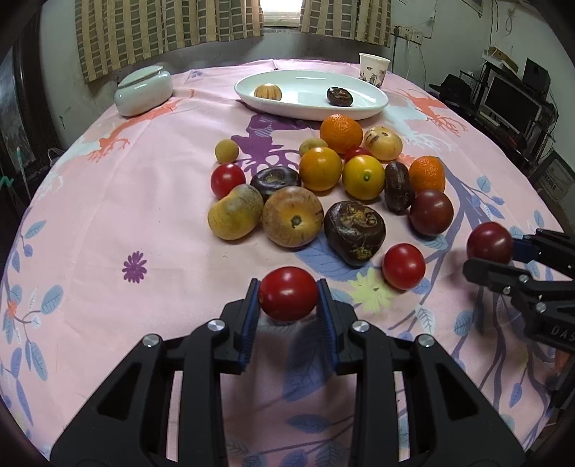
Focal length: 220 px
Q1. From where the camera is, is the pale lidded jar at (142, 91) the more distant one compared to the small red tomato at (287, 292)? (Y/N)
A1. Y

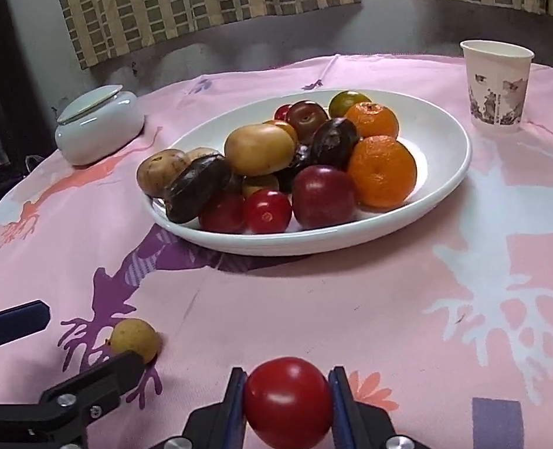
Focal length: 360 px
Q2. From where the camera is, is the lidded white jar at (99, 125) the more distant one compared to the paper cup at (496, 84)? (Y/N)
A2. Y

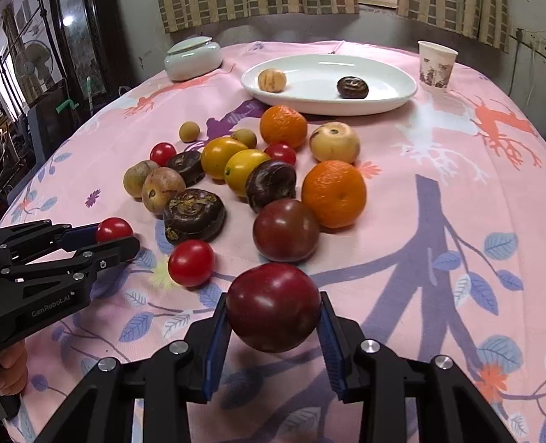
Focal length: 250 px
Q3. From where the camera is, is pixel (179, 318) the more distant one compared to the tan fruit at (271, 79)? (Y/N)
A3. N

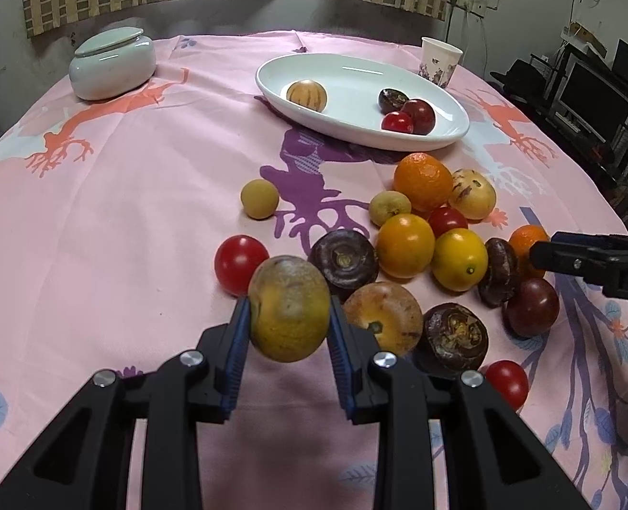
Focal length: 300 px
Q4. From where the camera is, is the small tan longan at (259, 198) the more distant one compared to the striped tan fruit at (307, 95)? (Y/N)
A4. N

